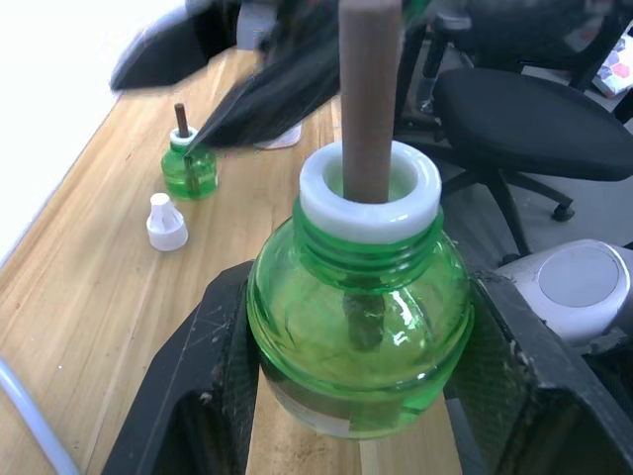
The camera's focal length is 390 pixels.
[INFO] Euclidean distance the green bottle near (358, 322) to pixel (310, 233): 0.017 m
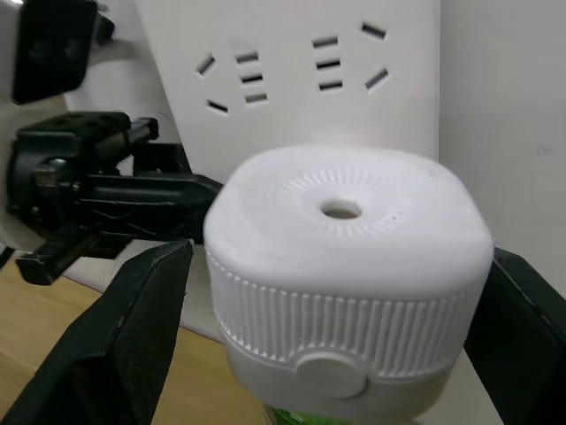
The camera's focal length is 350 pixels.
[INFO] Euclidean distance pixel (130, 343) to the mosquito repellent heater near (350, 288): 0.041 m
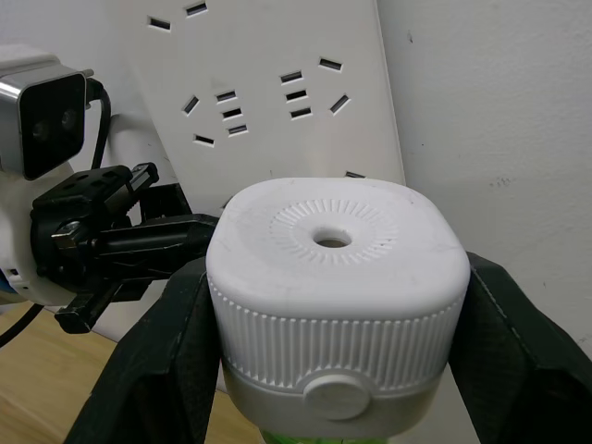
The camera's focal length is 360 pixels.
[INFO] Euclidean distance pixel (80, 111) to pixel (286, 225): 0.123 m
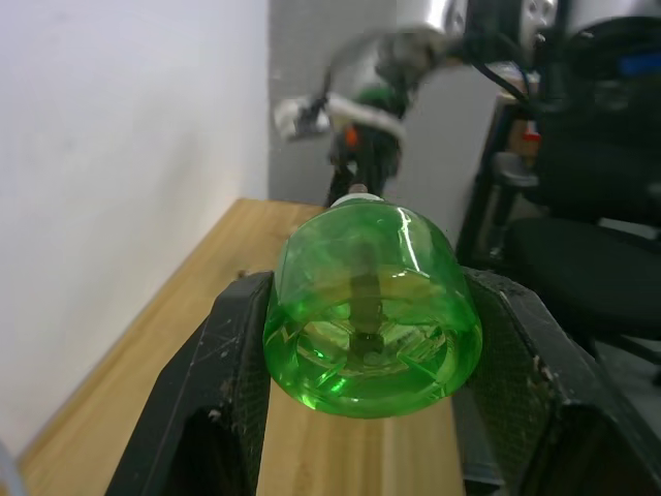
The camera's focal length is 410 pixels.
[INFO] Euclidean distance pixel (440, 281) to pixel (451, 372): 0.020 m
